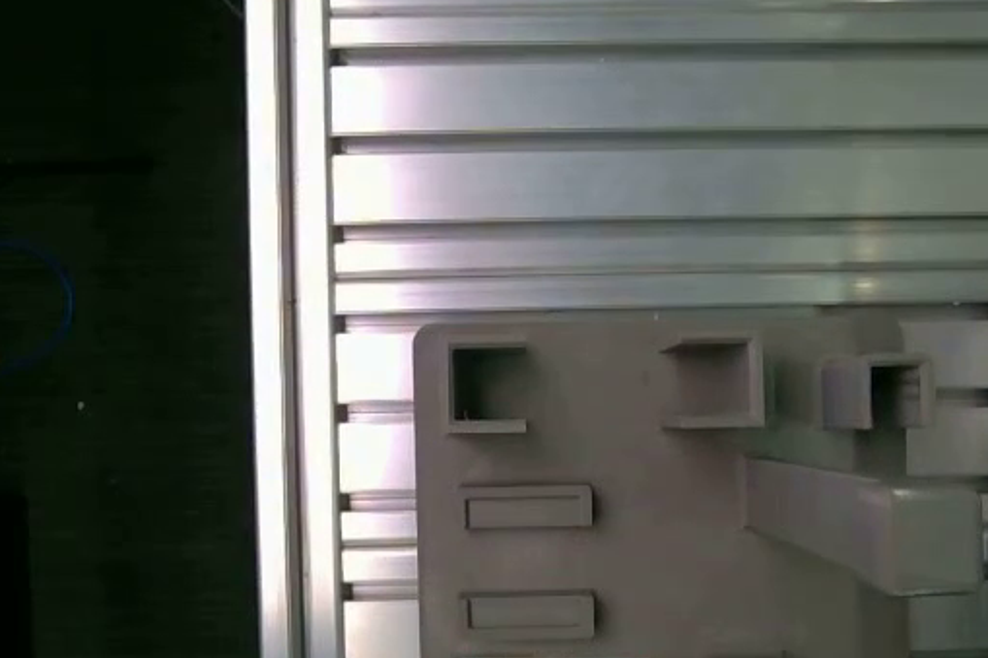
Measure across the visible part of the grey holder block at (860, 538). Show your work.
True size: about 2.8 cm
Edges: (856, 574), (869, 478)
Size in the image = sqrt((869 - 856)^2 + (574 - 478)^2) = 97 px
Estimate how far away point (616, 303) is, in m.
0.345
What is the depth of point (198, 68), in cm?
117.2
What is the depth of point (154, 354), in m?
1.180
